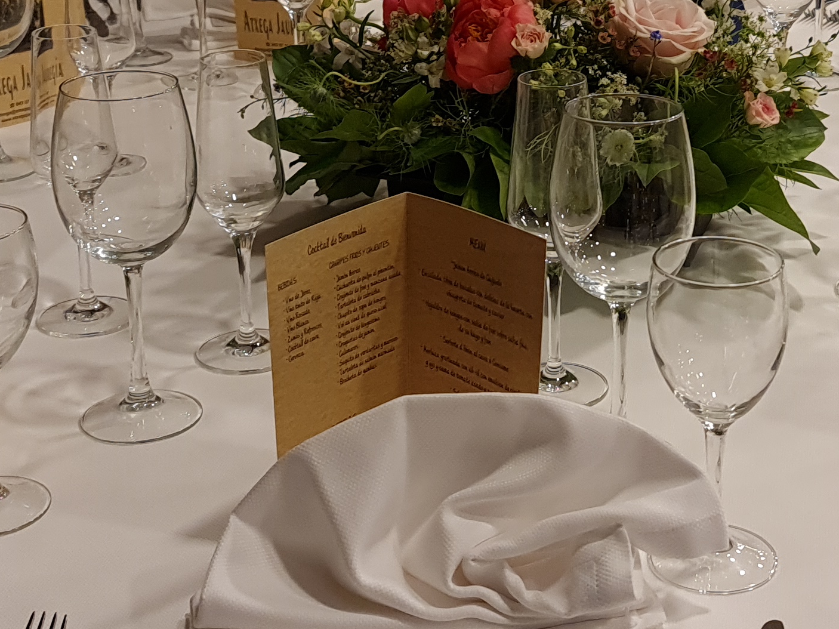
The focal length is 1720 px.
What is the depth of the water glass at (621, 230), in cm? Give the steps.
Edge pixels: (621, 92), (621, 415)
Physical size ≈ 18.6 cm
Size in pixels = 415 − 92 = 323 px
Depth = focal length × physical size ÷ size in pixels = 1720 × 18.6 ÷ 323 = 99.0 cm
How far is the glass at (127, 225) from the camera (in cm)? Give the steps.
Edge pixels: (123, 70), (130, 442)
Physical size ≈ 22.3 cm
Size in pixels = √((130 − 123)² + (442 − 70)²) = 372 px
Depth = focal length × physical size ÷ size in pixels = 1720 × 22.3 ÷ 372 = 103.1 cm
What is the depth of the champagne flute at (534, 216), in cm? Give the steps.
Edge pixels: (536, 72), (562, 397)
Physical size ≈ 20.5 cm
Size in pixels = √((562 − 536)² + (397 − 72)²) = 326 px
Depth = focal length × physical size ÷ size in pixels = 1720 × 20.5 ÷ 326 = 108.2 cm
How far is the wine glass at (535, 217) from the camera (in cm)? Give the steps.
Edge pixels: (537, 71), (564, 398)
Physical size ≈ 20.6 cm
Size in pixels = √((564 − 537)² + (398 − 71)²) = 328 px
Depth = focal length × physical size ÷ size in pixels = 1720 × 20.6 ÷ 328 = 108.0 cm
